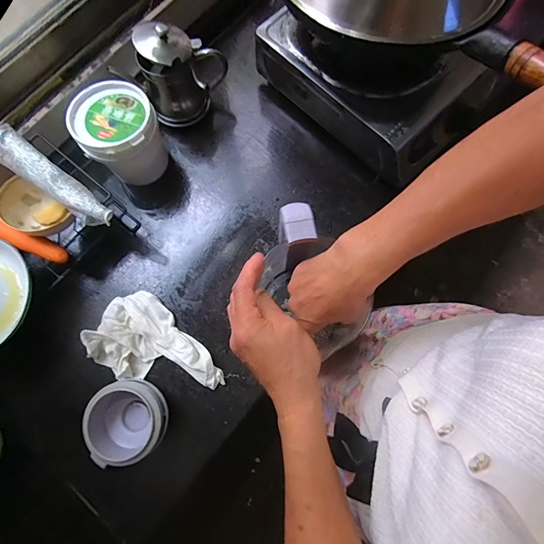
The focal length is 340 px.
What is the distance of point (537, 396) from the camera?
7.83 inches

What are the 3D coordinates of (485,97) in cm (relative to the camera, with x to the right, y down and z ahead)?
(38.8, -31.6, 61.7)

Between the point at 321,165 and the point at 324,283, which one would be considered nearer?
the point at 324,283

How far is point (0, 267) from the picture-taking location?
528 millimetres

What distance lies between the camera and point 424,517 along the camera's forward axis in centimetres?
21.8

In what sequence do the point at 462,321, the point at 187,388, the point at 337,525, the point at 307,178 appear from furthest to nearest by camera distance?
the point at 307,178
the point at 187,388
the point at 462,321
the point at 337,525

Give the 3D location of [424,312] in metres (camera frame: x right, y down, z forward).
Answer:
(0.221, 0.058, 0.493)

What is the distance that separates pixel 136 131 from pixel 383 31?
36.8 centimetres

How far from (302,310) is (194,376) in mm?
288

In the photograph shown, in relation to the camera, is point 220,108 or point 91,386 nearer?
point 91,386

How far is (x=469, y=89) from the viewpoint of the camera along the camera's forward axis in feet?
2.023

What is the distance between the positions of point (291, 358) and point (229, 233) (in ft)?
1.191

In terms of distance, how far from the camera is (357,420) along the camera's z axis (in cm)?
38.6

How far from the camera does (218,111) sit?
0.680 meters

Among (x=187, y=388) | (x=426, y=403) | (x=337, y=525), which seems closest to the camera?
(x=337, y=525)

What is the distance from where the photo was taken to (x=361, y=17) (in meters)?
0.429

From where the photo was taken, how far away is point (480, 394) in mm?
241

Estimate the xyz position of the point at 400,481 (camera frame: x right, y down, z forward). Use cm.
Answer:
(10.3, 16.7, 27.2)

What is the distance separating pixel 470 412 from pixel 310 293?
16.2cm

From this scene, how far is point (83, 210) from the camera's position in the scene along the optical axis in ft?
1.582

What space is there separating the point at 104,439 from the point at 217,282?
0.293 m

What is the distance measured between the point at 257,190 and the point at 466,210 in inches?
16.75

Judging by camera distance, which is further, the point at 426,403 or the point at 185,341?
the point at 185,341
